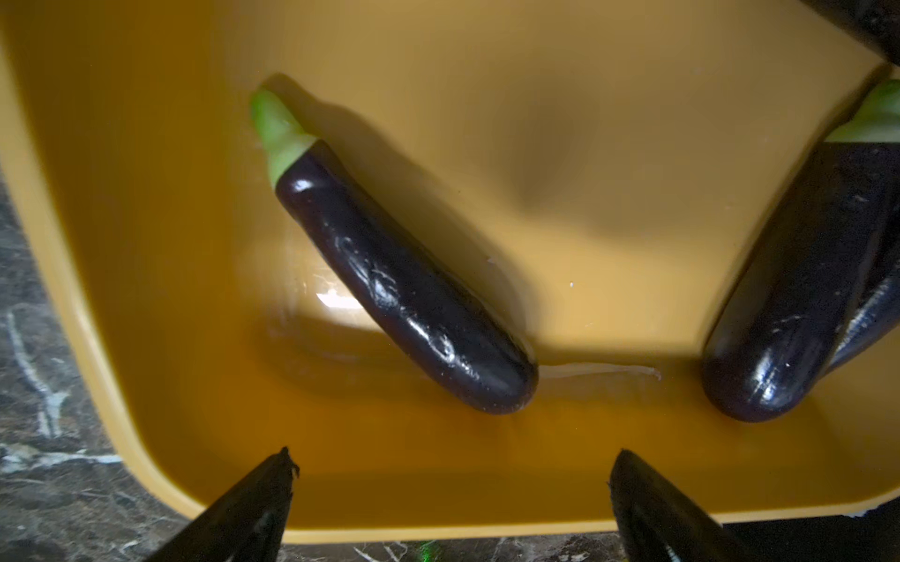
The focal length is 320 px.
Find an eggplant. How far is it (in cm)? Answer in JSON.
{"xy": [390, 271], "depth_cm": 12.2}
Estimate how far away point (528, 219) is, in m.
0.151
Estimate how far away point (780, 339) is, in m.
0.160
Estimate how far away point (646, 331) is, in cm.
18.8
